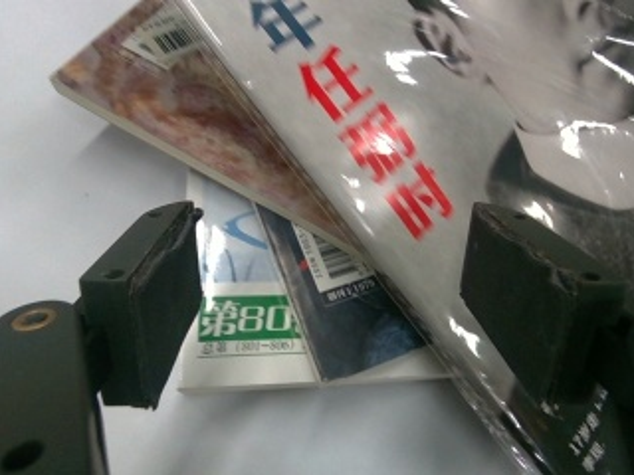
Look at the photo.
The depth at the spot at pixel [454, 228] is 0.115 m.
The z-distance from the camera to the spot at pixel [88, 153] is 0.163 m.
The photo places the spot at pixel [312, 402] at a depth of 0.141 m.
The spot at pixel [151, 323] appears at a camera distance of 0.068 m.
